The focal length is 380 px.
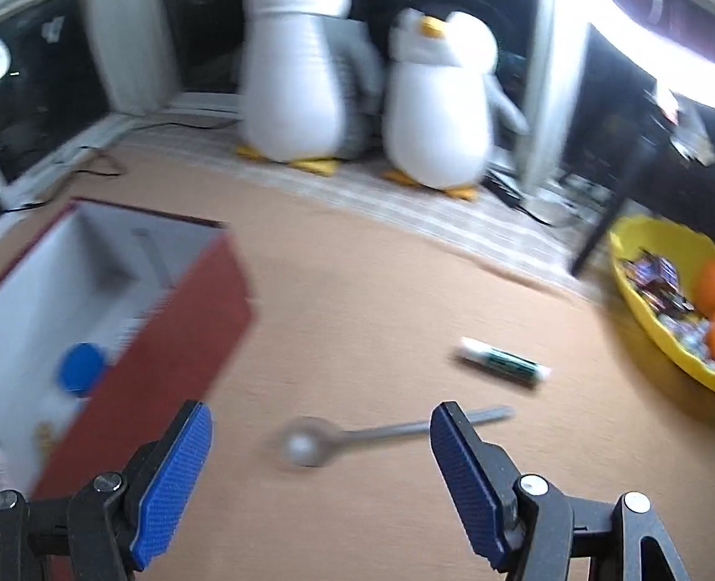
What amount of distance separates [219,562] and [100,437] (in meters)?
0.111

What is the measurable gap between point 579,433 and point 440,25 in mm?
377

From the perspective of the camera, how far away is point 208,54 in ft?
1.887

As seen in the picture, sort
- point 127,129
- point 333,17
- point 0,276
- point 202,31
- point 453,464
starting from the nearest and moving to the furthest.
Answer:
point 453,464 → point 0,276 → point 333,17 → point 202,31 → point 127,129

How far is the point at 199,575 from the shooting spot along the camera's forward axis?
0.180 meters

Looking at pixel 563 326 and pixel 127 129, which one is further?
pixel 127 129

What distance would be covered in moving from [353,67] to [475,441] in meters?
0.420

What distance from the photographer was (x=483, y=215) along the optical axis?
40.9cm

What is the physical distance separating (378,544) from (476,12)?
0.527m

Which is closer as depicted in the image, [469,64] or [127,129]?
[469,64]

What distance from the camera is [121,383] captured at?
0.574 feet

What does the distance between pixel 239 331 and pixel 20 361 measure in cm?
22.5

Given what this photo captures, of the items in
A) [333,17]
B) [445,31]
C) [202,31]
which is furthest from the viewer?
[202,31]

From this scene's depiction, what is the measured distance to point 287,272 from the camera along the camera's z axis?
35.0cm

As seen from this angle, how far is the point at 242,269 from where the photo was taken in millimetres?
269

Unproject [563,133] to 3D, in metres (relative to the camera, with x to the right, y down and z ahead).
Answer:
(0.249, -0.187, 0.383)

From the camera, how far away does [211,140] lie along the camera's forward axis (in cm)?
54.0

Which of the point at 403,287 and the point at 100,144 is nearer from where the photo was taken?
the point at 403,287

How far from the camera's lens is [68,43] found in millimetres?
455

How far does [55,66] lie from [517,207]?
80.6cm

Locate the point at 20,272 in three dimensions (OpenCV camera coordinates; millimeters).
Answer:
(-289, -20, 236)

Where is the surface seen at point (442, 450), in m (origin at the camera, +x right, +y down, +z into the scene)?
(0.025, 0.045, 0.099)

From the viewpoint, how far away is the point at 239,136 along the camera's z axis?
541 millimetres
